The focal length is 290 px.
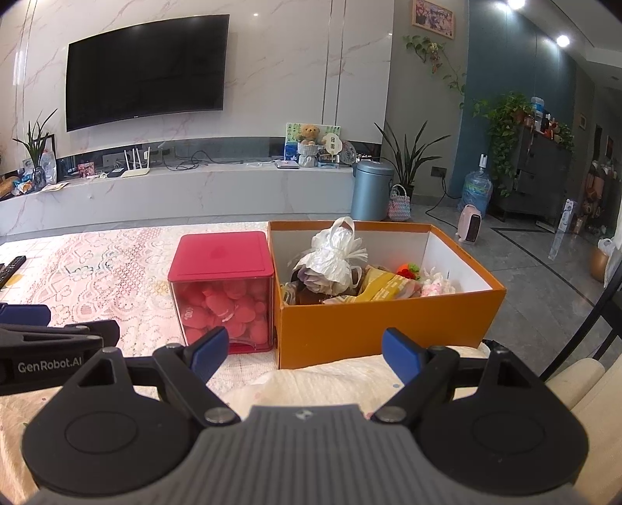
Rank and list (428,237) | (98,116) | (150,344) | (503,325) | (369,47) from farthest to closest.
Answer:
1. (369,47)
2. (98,116)
3. (503,325)
4. (428,237)
5. (150,344)

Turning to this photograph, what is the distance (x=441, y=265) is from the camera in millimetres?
450

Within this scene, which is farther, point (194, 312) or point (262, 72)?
point (262, 72)

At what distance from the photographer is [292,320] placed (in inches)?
10.17

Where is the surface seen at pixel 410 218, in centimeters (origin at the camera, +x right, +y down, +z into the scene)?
(73.7, -33.1, 201.8)

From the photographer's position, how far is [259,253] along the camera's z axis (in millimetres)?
333

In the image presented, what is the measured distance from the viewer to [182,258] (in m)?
0.314

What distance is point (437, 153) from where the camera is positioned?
2168mm

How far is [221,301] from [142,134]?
1.932m

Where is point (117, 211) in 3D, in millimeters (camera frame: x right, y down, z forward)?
(-1287, -355, 1629)

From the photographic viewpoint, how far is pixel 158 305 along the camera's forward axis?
41.2 cm

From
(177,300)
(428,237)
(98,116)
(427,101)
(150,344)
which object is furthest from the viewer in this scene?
(427,101)

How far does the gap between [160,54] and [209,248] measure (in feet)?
5.981

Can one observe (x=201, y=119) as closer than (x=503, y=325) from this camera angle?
No

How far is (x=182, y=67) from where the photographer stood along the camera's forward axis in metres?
1.394

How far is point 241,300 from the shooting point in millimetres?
314

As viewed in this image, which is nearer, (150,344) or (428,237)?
(150,344)

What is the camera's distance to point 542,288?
1290 mm

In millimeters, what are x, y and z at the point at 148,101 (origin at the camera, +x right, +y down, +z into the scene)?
(-1032, -1050, 1447)

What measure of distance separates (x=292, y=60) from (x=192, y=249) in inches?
73.17

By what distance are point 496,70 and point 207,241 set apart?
2.943 meters

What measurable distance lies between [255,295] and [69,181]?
85.24 inches

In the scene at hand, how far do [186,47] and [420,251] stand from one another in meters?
1.849
